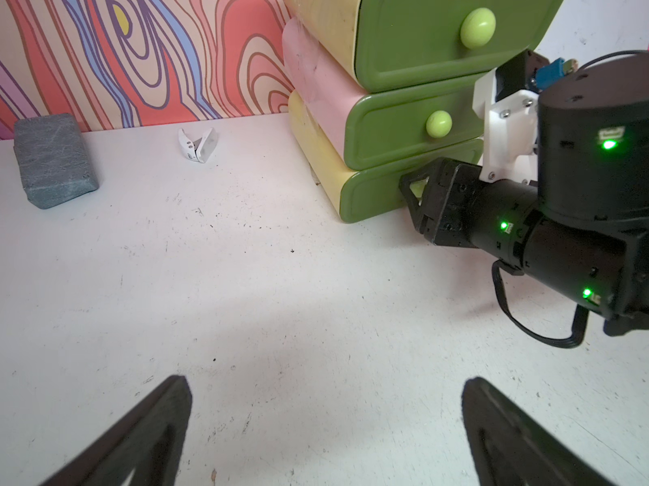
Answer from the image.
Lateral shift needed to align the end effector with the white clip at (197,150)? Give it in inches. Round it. Left: 8 inches
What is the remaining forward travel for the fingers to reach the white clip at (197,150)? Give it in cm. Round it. About 34 centimetres
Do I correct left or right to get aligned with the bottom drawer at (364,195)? Right
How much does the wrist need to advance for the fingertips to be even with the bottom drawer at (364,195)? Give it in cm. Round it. About 23 centimetres
